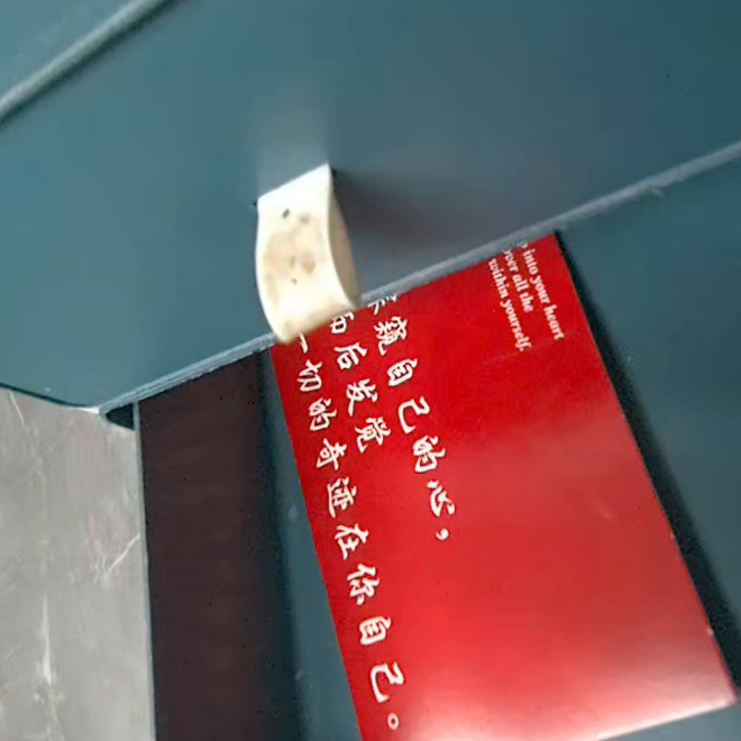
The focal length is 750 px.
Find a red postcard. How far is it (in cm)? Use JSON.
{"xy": [505, 551], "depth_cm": 20.0}
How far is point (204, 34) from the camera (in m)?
0.095
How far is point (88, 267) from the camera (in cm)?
13.4
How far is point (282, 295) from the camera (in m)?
0.112
